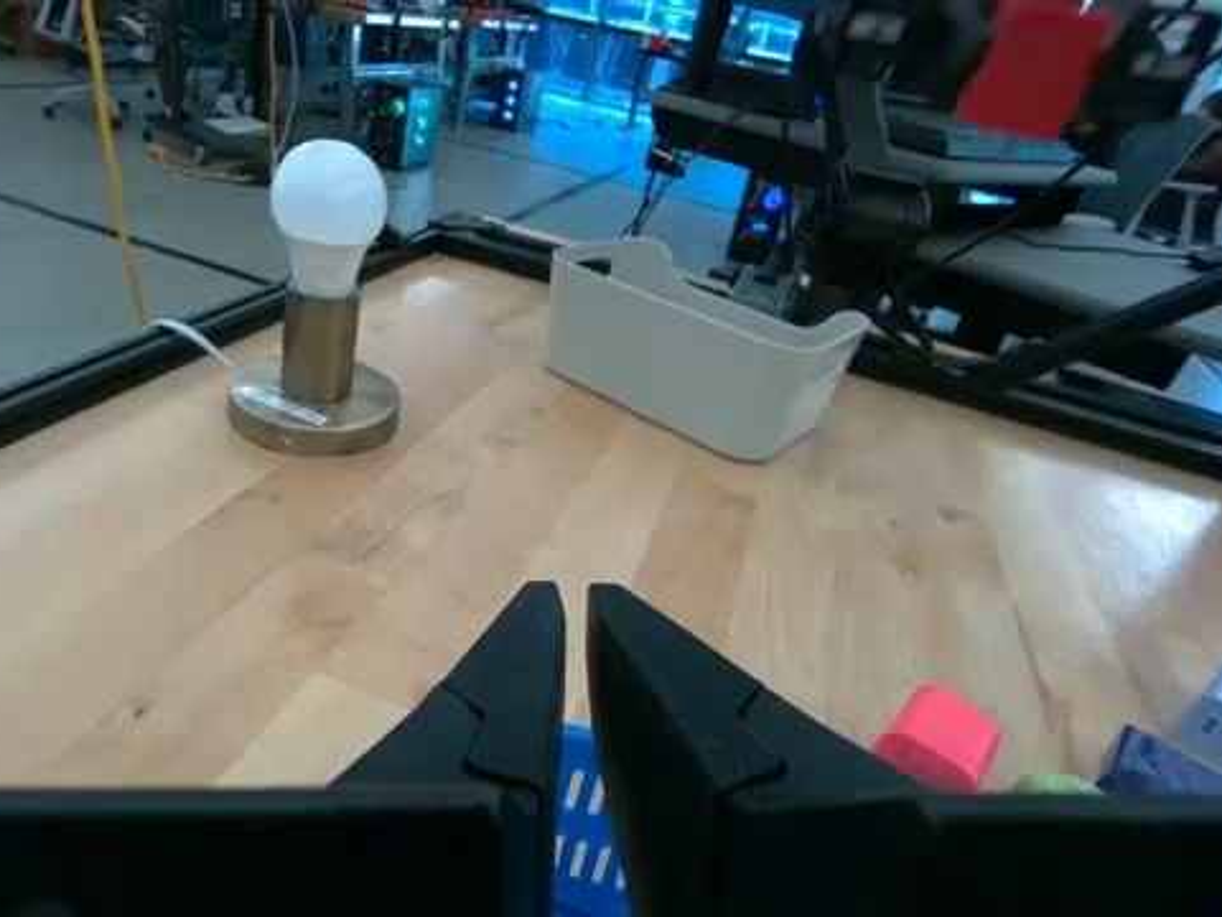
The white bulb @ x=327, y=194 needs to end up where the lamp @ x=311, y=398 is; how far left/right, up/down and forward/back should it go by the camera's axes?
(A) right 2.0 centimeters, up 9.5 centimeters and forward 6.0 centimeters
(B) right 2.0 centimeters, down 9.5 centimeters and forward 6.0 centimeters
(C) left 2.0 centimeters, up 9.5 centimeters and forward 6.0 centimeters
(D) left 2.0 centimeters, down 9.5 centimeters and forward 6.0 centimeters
D
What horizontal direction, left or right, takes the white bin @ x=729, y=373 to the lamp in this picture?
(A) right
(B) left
B
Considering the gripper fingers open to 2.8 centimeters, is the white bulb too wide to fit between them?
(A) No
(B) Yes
B
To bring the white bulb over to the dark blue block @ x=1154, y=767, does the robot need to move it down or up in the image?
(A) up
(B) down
B
